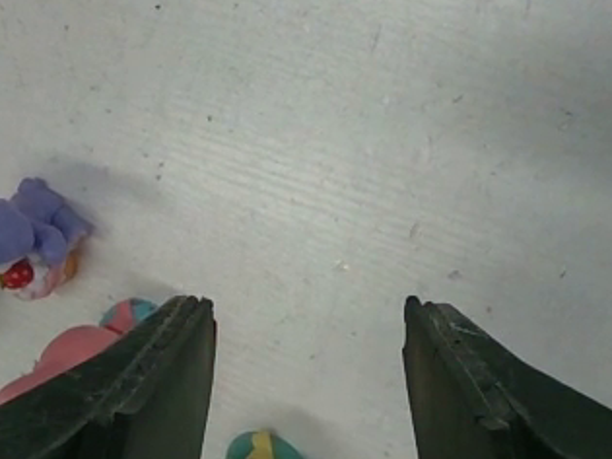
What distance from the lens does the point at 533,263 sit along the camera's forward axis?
276 mm

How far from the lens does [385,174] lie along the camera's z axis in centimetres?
28.3

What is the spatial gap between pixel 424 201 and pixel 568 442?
209 mm

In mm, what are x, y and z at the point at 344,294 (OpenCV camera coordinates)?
(15, 25, 300)

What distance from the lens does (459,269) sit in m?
0.284

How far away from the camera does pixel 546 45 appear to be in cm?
25.5

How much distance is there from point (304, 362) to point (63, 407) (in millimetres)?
230

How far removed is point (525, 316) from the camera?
0.924 feet

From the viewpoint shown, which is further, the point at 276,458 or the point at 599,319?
the point at 276,458

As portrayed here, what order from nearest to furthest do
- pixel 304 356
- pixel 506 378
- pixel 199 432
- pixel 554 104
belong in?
pixel 506 378 < pixel 199 432 < pixel 554 104 < pixel 304 356

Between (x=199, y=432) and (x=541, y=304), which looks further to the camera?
(x=541, y=304)

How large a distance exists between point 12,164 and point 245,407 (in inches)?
5.69

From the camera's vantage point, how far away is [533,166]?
0.876ft

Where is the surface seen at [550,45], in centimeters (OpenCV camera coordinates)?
(8.3, -6.2, 25.5)

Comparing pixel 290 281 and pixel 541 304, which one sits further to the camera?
pixel 290 281

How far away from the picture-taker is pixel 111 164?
316 millimetres

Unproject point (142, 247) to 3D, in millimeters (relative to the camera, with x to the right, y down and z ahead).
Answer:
(-68, 7, 322)

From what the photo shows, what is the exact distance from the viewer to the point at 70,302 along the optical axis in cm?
33.9

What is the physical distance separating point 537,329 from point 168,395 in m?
0.201

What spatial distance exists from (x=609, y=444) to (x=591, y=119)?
203mm

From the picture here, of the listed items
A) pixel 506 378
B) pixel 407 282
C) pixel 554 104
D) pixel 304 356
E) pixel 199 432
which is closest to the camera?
pixel 506 378

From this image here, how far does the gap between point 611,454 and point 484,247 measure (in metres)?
0.212

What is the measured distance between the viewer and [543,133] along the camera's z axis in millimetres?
263
